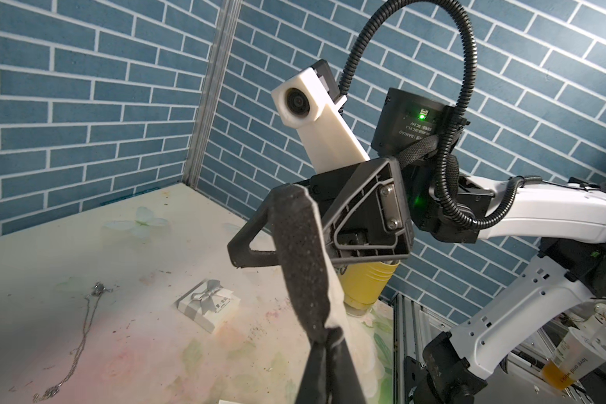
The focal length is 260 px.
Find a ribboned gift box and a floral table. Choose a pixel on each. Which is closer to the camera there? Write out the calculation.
Ribboned gift box: at (208, 303), depth ≈ 46.3 cm
Floral table: at (22, 260), depth ≈ 40.8 cm
Depths: 40.8 < 46.3
Answer: floral table
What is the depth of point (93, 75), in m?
0.476
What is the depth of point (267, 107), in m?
0.734
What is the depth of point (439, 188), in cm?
24.8
